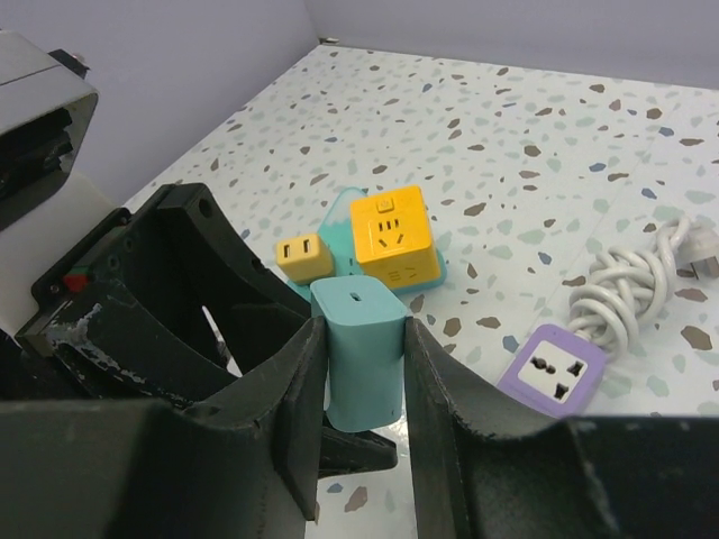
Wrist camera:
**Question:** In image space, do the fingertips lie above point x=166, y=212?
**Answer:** no

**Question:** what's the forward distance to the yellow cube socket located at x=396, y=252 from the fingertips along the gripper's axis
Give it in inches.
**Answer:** around 5.6 inches

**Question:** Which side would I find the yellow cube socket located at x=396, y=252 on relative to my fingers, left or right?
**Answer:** right

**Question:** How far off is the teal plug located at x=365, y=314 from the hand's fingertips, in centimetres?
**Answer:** around 0.9 centimetres

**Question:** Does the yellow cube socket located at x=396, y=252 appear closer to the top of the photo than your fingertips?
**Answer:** yes

